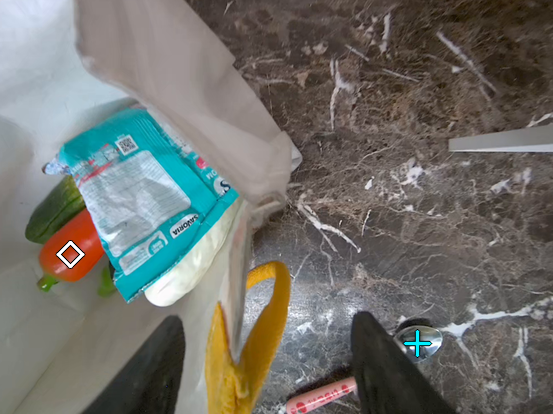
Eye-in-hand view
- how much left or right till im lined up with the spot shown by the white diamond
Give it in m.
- Left: 0.160 metres
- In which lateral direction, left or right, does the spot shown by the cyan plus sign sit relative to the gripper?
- Right
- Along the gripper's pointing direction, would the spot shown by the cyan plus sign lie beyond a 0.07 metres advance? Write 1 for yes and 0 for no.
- 1
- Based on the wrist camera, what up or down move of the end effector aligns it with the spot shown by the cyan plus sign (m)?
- Down: 0.193 metres
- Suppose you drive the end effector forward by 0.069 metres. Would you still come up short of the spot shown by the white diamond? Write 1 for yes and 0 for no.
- 1
